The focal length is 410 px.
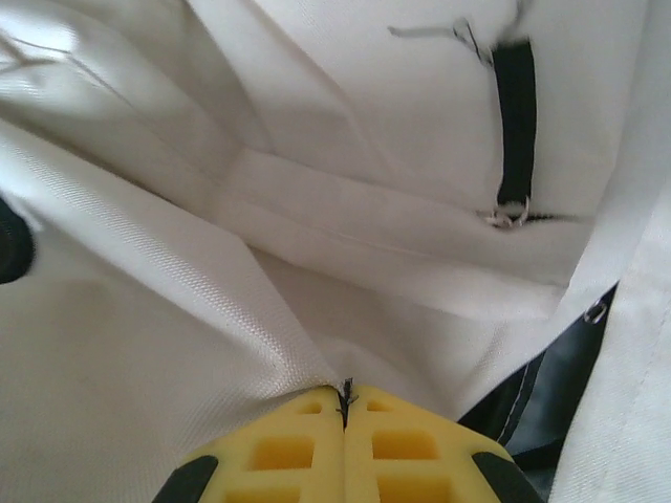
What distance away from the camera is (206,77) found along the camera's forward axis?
0.183 m

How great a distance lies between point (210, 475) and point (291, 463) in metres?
0.018

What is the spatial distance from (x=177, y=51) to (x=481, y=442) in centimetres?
19.4

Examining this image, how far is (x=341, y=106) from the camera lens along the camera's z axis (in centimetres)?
16.9

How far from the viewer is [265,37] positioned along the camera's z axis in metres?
0.174

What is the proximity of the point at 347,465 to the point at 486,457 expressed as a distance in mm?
21

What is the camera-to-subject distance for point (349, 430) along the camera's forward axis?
0.071 meters

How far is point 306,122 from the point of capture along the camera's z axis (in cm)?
17.3

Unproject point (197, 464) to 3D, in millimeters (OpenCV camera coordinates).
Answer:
(-21, 32, 61)

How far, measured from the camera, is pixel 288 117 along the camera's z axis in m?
0.175

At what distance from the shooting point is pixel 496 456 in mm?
62

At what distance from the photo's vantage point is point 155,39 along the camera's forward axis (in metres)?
0.184

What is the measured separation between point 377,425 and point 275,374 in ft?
0.118

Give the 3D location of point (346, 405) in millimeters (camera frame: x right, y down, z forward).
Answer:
(2, 30, 79)

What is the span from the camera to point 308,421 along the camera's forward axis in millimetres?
73

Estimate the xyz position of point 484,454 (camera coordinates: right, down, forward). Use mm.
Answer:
(22, 31, 62)
